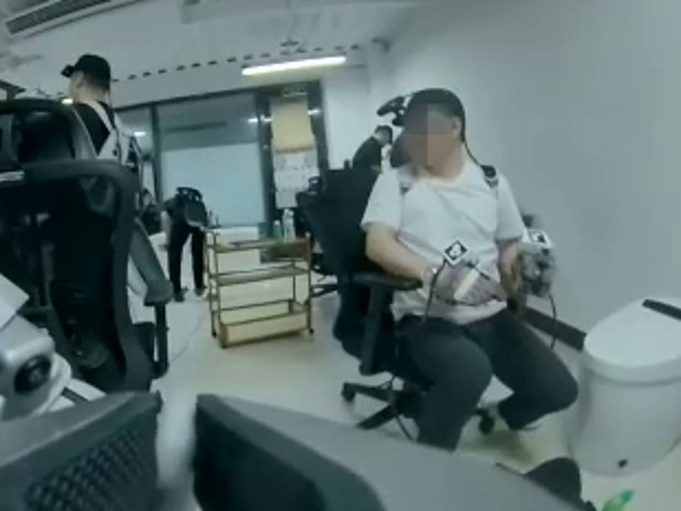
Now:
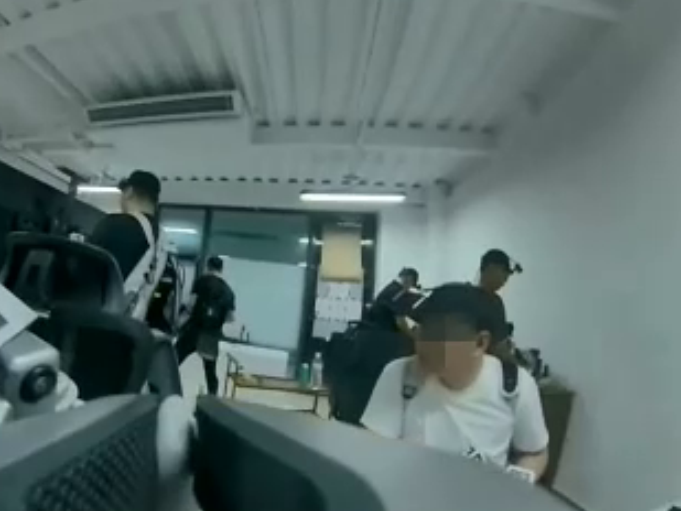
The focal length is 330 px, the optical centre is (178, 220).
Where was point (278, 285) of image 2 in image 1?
[235, 165]
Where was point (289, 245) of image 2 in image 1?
[239, 128]
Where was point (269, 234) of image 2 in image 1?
[217, 121]
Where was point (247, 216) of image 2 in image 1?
[193, 106]
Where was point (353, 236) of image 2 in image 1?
[300, 106]
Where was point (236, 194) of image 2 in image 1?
[178, 84]
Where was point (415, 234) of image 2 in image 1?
[360, 95]
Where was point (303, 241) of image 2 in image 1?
[251, 121]
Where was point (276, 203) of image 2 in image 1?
[219, 86]
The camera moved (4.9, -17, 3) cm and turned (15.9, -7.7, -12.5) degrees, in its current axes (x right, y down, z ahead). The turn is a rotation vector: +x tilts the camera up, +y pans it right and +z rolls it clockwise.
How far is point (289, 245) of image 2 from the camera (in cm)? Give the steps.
Match in image 1: (239, 128)
Lens distortion: small
Corrected for the turn = (239, 128) rotated by (-15.9, 7.7, 12.5) degrees = (292, 240)
Shift in y = 240 - 245 = -5 px, too small to triangulate
Estimated depth ≈ 463.3 cm
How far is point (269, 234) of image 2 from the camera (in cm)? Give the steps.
Match in image 1: (217, 121)
Lens distortion: small
Corrected for the turn = (217, 121) rotated by (-15.9, 7.7, 12.5) degrees = (271, 229)
Shift in y = 229 - 234 = -5 px, too small to triangulate
Estimated depth ≈ 475.0 cm
